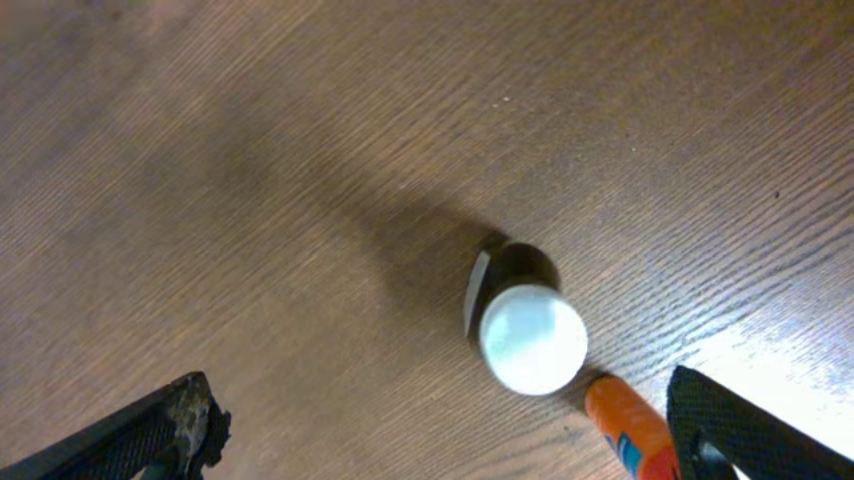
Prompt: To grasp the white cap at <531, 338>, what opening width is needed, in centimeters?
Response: 3.3 cm

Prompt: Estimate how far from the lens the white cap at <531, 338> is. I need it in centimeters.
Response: 12.8 cm

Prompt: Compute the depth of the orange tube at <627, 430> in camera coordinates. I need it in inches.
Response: 7.3 in

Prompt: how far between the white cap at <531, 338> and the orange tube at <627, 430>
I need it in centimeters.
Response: 9.6 cm

